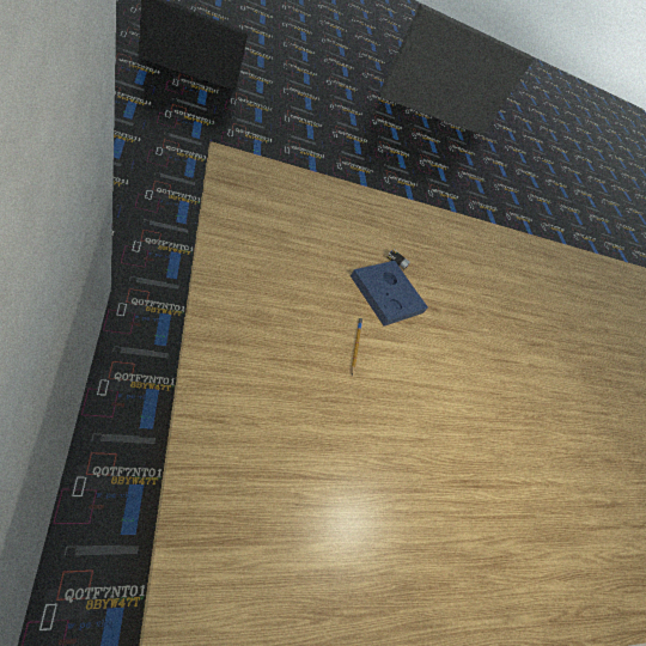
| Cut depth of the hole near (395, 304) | 6 millimeters |
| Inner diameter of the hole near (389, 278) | 35 millimeters |
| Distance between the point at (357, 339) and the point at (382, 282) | 160 millimeters |
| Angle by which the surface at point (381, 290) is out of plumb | 89° |
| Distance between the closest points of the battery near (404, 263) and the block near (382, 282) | 9 millimeters |
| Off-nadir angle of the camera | 41° |
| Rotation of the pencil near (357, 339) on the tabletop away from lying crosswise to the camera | 80° |
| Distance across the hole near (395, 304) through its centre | 29 millimeters |
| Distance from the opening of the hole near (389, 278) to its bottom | 12 millimeters |
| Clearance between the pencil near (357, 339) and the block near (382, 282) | 41 millimeters |
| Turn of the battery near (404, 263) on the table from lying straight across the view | 37° |
